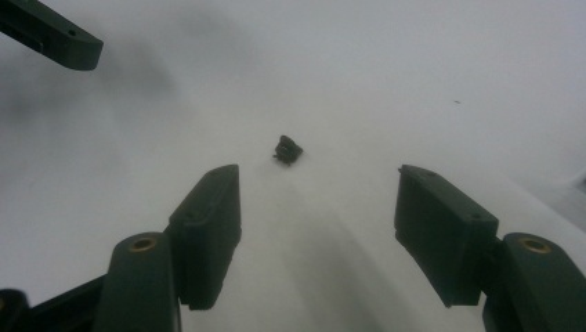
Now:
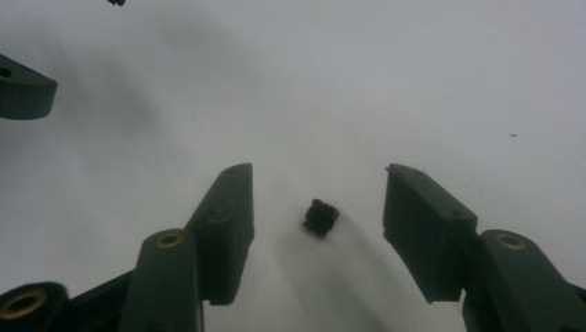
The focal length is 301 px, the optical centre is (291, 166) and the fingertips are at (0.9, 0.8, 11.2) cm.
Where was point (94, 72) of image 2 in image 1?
[128, 53]
